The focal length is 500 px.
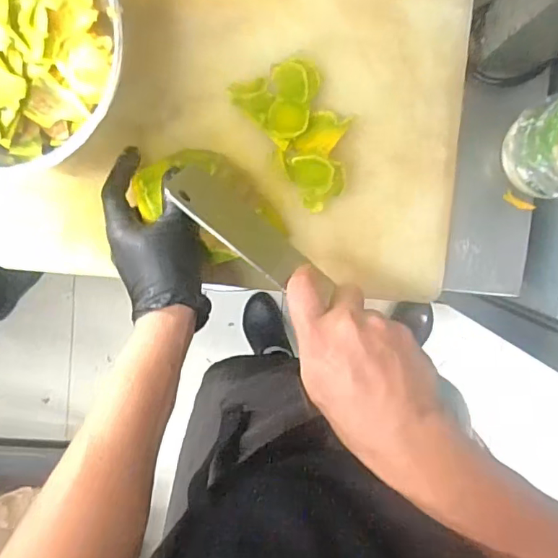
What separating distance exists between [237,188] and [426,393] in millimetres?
245

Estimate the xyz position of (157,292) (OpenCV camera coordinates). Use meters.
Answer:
(-0.096, 0.011, 0.398)

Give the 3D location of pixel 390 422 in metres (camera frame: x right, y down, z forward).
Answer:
(0.075, 0.096, 0.341)

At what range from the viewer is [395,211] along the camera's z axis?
1.581ft

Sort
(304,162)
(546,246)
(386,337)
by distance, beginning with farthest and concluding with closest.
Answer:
(546,246)
(304,162)
(386,337)

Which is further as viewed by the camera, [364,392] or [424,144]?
[424,144]

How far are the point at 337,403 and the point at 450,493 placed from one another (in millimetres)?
90

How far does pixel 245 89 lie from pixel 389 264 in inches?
8.58

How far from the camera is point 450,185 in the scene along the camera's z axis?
0.467m

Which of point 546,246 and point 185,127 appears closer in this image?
point 185,127

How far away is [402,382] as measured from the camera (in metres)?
0.352

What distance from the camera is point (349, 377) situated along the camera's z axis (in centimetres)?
35.2

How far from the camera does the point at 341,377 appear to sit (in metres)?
0.354

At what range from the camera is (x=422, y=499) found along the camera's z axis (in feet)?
1.078

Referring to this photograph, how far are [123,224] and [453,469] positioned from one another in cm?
30.7

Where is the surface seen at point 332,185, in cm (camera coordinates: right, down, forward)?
(5.0, -8.8, 47.0)

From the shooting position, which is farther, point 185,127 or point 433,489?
point 185,127

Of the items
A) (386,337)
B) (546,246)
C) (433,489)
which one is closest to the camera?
(433,489)

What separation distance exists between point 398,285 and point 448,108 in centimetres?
17.0

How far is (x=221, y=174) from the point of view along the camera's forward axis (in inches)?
18.09

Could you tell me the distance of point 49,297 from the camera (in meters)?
1.799

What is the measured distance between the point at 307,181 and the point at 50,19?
0.260m

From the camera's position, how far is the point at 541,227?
568 millimetres
